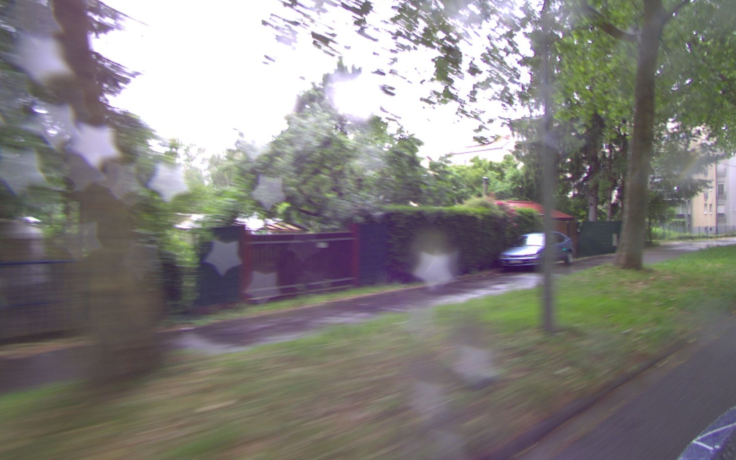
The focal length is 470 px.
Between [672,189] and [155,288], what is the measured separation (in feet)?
105

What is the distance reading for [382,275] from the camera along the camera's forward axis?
49.8ft

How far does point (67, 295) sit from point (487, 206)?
48.6 ft

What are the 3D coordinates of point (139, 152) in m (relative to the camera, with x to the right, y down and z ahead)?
(-5.62, -1.84, 11.00)

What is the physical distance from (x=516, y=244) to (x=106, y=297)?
15459 mm

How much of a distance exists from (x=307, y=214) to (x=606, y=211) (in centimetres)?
2231

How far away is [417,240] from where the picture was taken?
15816 millimetres

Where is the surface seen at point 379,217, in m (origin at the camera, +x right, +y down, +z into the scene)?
(0.37, -0.38, 15.23)

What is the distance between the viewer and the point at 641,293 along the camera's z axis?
8.29 m

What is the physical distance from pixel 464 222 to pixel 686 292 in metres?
9.50

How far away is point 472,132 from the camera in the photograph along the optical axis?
47.3 feet

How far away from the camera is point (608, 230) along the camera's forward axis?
27.0 meters

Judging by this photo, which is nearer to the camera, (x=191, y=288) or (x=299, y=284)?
(x=191, y=288)

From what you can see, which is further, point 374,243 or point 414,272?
point 414,272

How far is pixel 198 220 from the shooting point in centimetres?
1022

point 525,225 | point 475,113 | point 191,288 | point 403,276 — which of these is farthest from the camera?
point 525,225

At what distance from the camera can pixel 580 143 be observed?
27.5 m

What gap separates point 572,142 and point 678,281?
2008 cm

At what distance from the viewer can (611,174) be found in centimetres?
2987

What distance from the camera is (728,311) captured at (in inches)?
294

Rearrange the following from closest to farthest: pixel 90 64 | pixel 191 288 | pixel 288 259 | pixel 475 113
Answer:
pixel 90 64 < pixel 191 288 < pixel 288 259 < pixel 475 113

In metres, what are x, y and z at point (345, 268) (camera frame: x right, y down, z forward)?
(-0.69, 1.10, 14.13)

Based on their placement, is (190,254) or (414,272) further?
(414,272)
